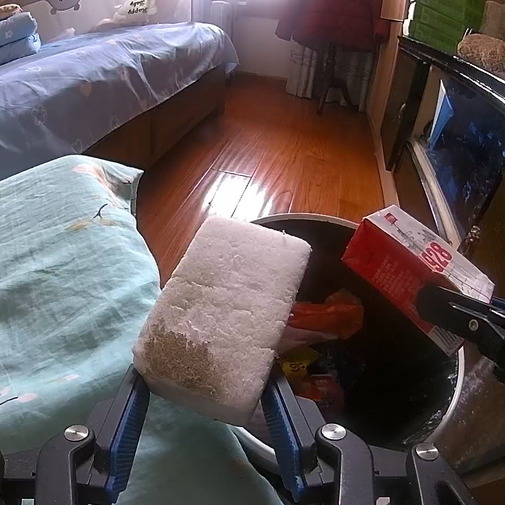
**Moving the round trash bin at pixel (404, 395) away from the photo's centre by pushing: which side is the pusher on, right or left?**
Left

**To move the round trash bin at pixel (404, 395) away from the middle of the image, do I slide it left or right?**
Right

